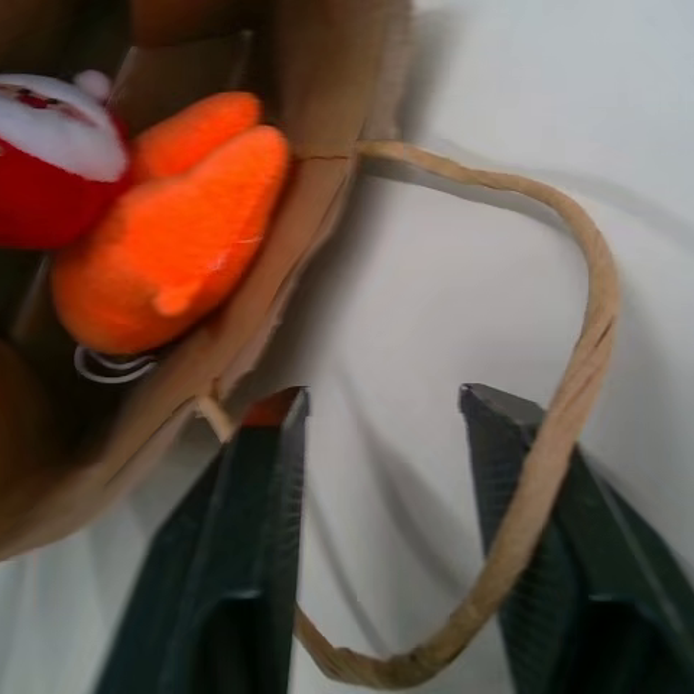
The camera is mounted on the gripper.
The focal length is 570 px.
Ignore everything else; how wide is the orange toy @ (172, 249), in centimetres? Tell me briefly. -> Somewhere near 4.2 cm.
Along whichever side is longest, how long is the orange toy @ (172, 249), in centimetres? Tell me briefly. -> I make the orange toy @ (172, 249) about 9.5 cm.
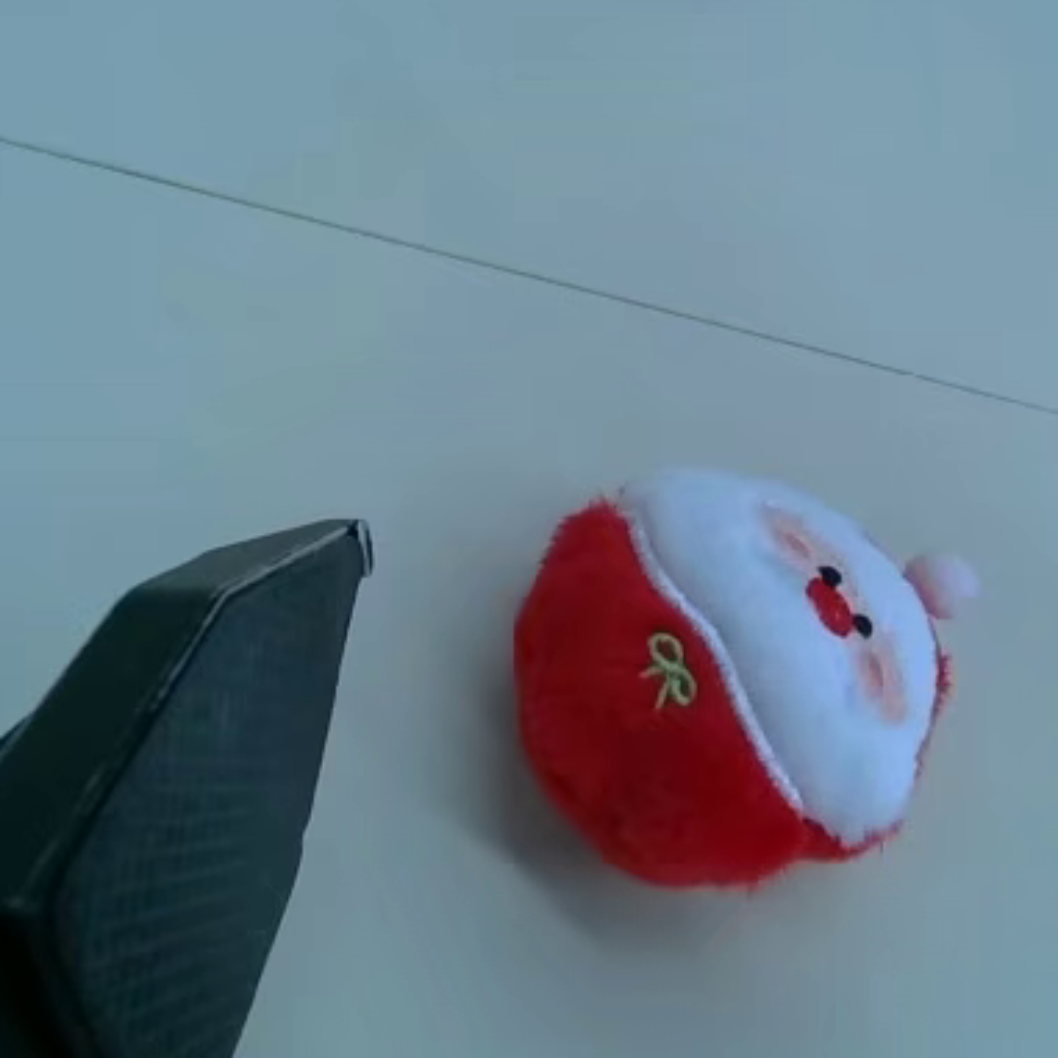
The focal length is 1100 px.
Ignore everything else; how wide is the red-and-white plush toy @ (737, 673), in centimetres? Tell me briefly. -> Somewhere near 6.5 cm.
